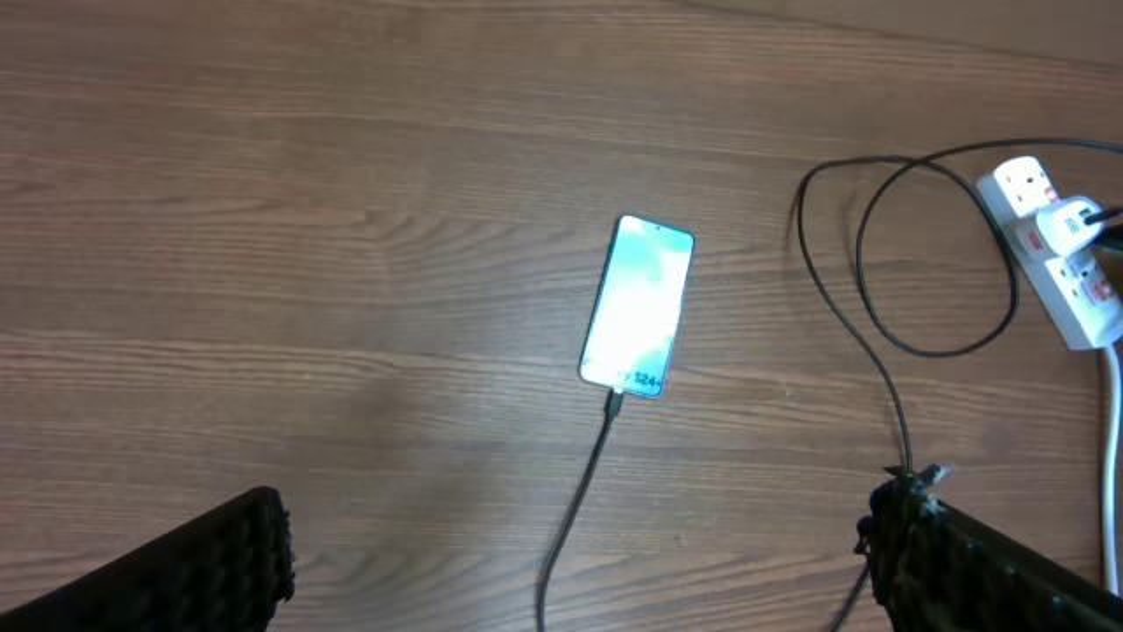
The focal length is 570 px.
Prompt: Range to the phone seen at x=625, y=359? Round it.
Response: That's 50 centimeters.

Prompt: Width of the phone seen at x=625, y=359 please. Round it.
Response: 7 centimeters

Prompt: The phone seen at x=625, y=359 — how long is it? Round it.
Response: Roughly 16 centimeters at its longest.

